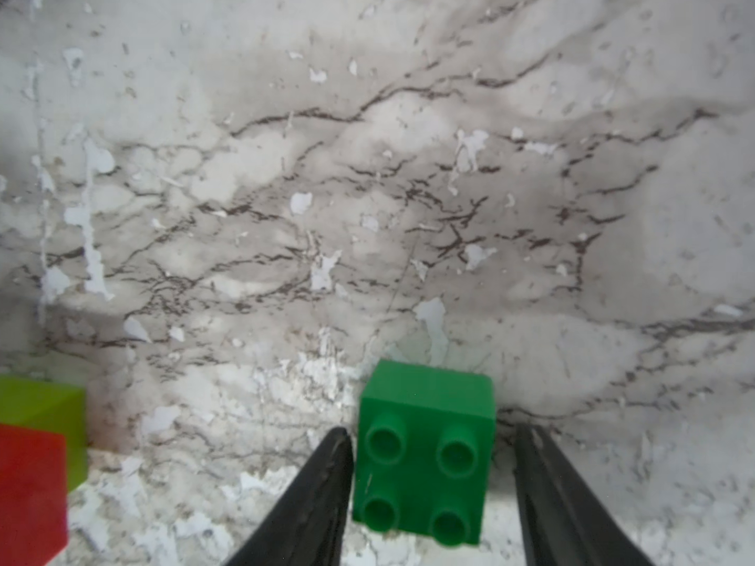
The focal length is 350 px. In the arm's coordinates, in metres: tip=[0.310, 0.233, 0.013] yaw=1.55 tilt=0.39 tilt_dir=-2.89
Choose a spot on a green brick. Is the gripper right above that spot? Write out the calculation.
Green brick: pixel (426, 451)
Where the gripper would land: (428, 450)
Gap right in the image ~ 0.001 m
Gap up in the image ~ 0.009 m
Image right, in the arm's axes = (cos(yaw), sin(yaw)) = (cos(1.55), sin(1.55)) = (0.021, 1.000)
Image up, in the arm's axes = (-sin(yaw), cos(yaw)) = (-1.000, 0.021)
Move = gap right * image right + gap up * image up = 0.001 * (0.021, 1.000) + 0.009 * (-1.000, 0.021) = (-0.009, 0.001) m
New position = tip + move = (0.310, 0.233) + (-0.009, 0.001) = (0.301, 0.234) m
Length of the move = sqrt((-0.009)**2 + 0.001**2) = 0.009 m
Lined up (within 0.02 m)? 0.009 < 0.02, so yes
